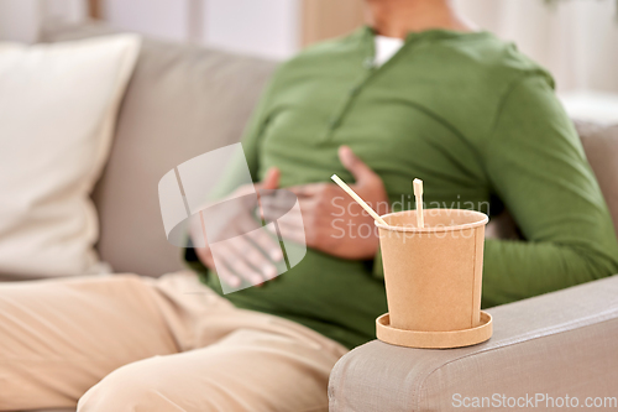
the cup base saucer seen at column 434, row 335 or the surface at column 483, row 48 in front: cup base saucer seen at column 434, row 335
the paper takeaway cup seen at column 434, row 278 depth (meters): 0.91
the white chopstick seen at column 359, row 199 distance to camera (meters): 0.93
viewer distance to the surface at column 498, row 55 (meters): 1.36
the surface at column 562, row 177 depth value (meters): 1.21
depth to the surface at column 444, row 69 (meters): 1.38
